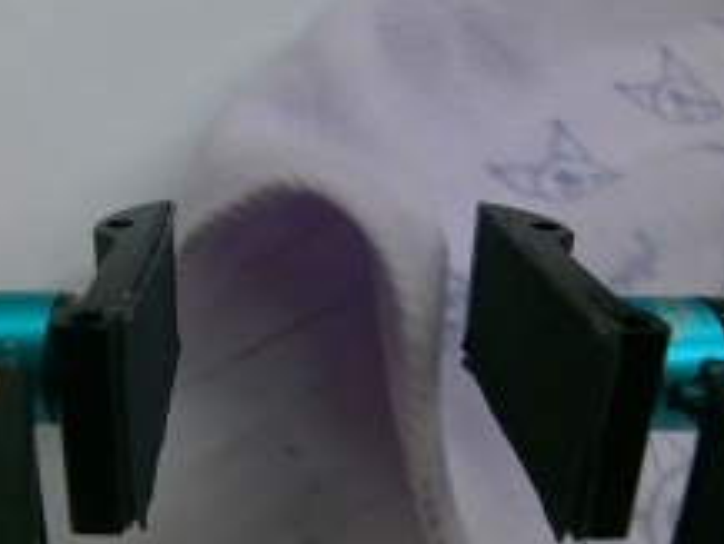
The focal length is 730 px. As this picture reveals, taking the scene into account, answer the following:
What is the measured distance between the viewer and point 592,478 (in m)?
0.080

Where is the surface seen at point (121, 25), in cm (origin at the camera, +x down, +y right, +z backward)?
(-5.6, -5.5, -15.6)

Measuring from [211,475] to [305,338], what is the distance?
3.0 centimetres

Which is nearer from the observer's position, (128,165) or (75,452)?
(75,452)

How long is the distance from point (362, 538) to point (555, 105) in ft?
0.381

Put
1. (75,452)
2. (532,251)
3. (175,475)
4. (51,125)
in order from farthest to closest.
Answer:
1. (51,125)
2. (175,475)
3. (532,251)
4. (75,452)

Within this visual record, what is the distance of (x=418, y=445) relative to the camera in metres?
0.099

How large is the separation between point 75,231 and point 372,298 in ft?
0.188

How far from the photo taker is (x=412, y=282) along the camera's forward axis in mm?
103

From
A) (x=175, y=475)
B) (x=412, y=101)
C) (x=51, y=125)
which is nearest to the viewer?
(x=175, y=475)

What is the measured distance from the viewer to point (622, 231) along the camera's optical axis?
167mm

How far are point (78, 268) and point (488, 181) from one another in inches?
3.56

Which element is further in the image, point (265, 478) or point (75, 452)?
point (265, 478)

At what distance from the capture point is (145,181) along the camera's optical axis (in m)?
0.139

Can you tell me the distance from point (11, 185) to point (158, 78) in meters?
0.041

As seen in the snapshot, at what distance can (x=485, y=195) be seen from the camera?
162 millimetres

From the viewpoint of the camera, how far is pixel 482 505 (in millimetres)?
107

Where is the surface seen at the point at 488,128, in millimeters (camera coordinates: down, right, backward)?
(-34, 29, -174)

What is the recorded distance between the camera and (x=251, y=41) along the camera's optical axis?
16.6 centimetres

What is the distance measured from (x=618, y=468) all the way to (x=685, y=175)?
0.397ft

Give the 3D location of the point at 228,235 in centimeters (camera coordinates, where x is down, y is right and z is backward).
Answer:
(-0.6, -2.3, -12.1)

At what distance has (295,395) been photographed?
0.419ft

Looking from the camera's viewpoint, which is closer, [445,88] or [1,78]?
[1,78]
